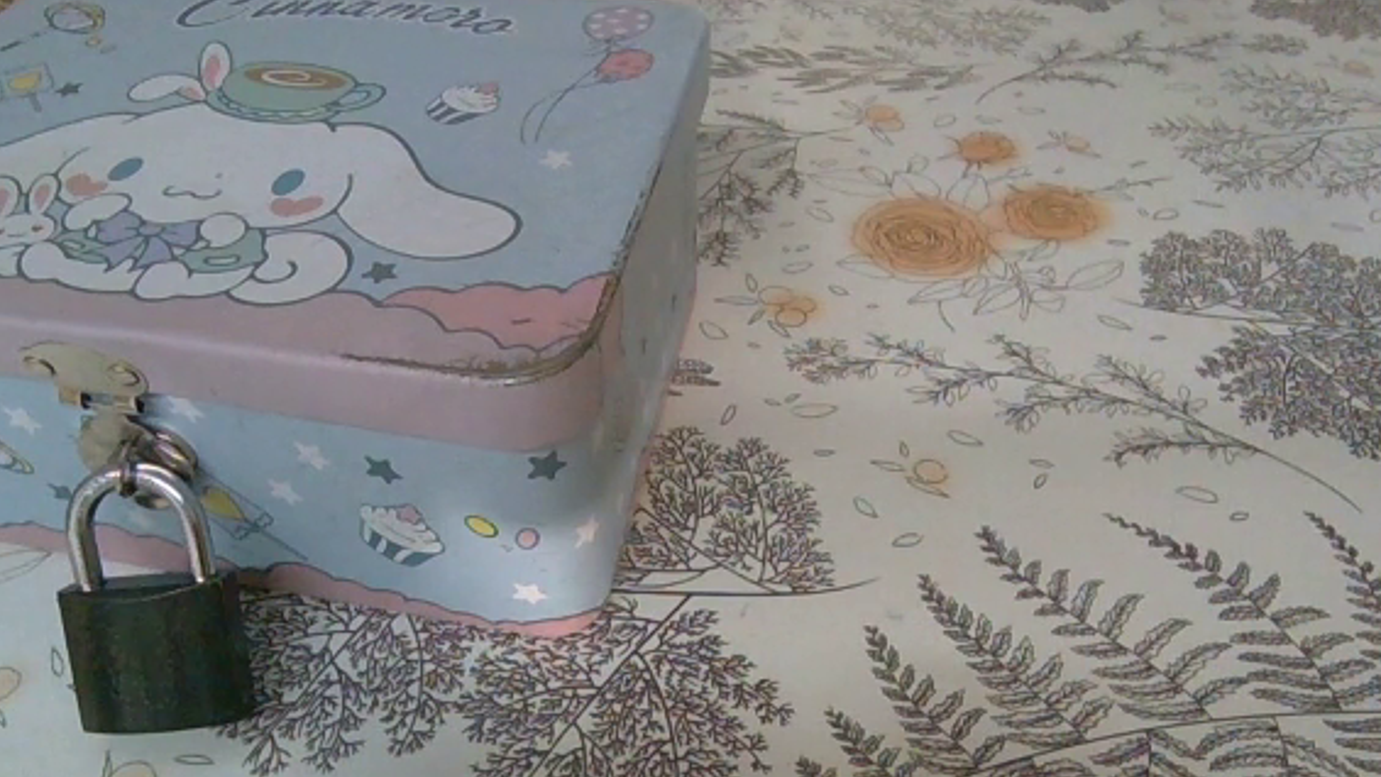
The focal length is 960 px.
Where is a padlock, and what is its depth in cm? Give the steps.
Pixel: (157, 641)
Opposite edges: (126, 462), (171, 730)
Size in the image = sqrt((171 - 126)^2 + (730 - 462)^2) = 272 px
Real size ≈ 5.1 cm
Distance from the camera = focal length * real size / size in the image = 960 * 5.1 / 272 = 18.0 cm
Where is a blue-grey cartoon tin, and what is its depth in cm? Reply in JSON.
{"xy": [340, 250], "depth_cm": 16.2}
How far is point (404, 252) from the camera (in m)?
0.160
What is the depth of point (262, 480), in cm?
17.6
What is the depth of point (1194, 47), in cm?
35.1
